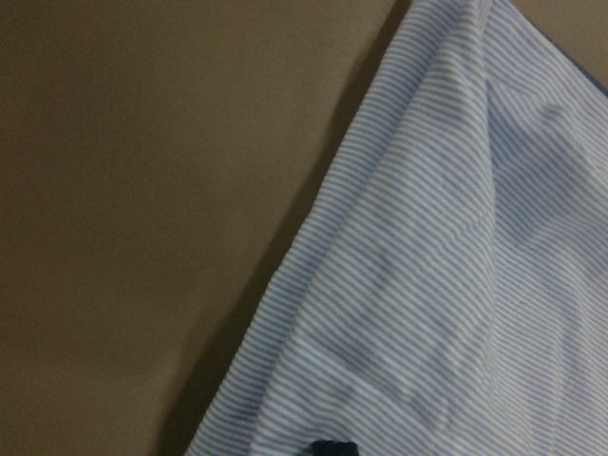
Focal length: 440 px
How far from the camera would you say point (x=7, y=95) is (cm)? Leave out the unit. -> 13.6
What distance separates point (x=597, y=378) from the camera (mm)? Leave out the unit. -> 218
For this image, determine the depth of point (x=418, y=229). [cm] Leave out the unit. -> 15.5
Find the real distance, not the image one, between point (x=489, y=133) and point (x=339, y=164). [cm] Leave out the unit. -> 6.2
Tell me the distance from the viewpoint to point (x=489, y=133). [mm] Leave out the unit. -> 176
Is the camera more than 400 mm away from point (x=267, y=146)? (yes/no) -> no
